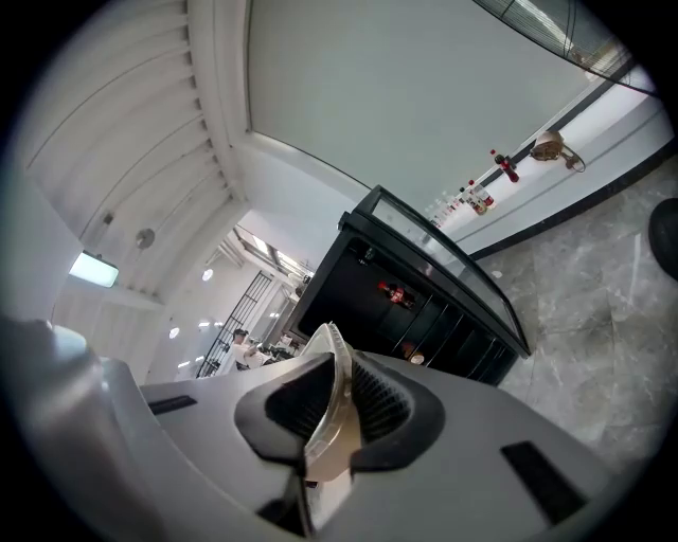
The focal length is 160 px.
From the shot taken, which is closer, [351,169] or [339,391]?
[339,391]

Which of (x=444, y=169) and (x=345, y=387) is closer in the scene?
(x=345, y=387)

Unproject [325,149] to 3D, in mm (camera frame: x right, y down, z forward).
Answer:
(-163, -1246, 1413)

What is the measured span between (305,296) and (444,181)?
57.02 inches

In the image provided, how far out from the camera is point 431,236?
28.51 inches

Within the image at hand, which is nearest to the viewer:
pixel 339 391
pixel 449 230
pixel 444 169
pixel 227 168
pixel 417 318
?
pixel 339 391

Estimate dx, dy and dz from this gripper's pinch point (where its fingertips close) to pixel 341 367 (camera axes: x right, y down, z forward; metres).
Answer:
(0.007, 0.015, -0.004)

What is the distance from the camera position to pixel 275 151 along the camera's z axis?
4.903ft

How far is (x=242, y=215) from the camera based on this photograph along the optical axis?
8.338 ft

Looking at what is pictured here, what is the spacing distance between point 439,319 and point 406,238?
1.368 feet

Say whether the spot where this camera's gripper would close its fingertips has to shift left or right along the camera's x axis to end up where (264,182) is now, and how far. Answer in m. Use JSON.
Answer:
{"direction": "left", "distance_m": 1.057}

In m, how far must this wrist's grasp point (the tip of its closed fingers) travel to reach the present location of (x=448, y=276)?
0.458

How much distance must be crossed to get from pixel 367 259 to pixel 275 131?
1.980 m

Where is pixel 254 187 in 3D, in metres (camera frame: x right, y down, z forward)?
(-1.326, -1.272, 2.115)

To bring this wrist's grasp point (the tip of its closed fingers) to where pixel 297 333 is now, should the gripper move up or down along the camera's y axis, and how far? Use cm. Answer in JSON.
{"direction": "down", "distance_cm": 15.8}

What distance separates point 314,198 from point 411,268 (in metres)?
1.680

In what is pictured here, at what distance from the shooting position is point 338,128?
116.9 centimetres

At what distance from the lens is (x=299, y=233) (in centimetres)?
263.7

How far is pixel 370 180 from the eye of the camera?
149.8 centimetres

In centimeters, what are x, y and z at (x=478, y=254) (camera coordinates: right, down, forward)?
(126.4, -15.3, 122.0)

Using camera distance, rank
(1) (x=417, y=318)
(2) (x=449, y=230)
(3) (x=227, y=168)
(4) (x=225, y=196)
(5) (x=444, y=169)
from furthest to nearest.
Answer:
(4) (x=225, y=196) → (3) (x=227, y=168) → (2) (x=449, y=230) → (5) (x=444, y=169) → (1) (x=417, y=318)

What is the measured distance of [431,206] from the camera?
53.78 inches

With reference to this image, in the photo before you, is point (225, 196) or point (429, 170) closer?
point (429, 170)

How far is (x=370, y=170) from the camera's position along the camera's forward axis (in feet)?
4.627

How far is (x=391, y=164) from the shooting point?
125.7 cm

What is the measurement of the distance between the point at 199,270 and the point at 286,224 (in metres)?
1.616

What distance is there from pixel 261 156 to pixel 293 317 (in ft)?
6.529
